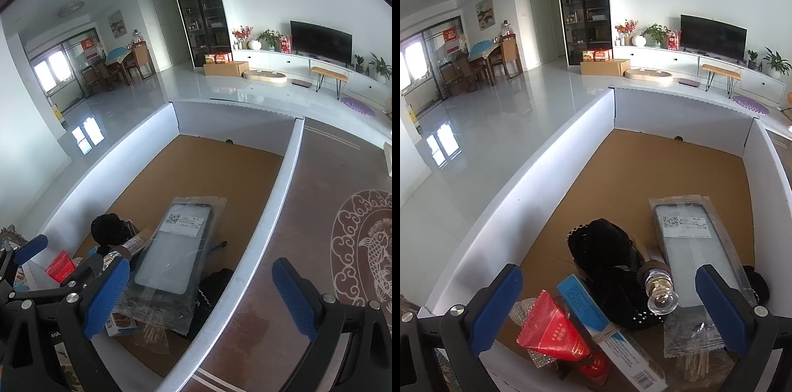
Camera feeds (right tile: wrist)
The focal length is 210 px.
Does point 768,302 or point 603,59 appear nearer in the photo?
point 768,302

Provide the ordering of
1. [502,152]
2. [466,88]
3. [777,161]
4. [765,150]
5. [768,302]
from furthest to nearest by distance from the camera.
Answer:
[466,88], [502,152], [765,150], [777,161], [768,302]

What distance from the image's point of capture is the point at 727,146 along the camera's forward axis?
1.172ft

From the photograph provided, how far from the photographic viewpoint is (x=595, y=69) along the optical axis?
2576mm

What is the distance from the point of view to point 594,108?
1.170 feet

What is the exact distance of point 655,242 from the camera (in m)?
0.250

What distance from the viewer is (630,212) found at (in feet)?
0.950

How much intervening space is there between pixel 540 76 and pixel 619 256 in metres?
3.722

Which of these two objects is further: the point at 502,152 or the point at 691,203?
the point at 502,152

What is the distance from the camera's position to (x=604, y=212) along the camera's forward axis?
0.295 metres

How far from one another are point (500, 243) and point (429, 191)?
182.0cm

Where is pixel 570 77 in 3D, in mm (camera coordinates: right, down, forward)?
(-403, -1784, 2753)

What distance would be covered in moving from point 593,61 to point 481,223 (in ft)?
9.997

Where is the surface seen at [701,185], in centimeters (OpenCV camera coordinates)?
(17.1, -1.9, 31.1)

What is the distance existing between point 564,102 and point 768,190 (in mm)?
2177

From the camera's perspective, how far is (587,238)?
192 mm

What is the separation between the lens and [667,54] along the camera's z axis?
2244 millimetres

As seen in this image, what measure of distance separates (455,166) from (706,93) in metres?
2.747

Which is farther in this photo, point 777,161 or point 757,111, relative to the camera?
point 757,111

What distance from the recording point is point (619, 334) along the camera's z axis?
5.43 inches

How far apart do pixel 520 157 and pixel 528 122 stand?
0.585 metres

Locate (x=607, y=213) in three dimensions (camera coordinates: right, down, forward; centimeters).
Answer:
(1.7, 2.5, 29.3)

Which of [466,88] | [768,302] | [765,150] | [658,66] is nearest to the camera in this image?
[768,302]
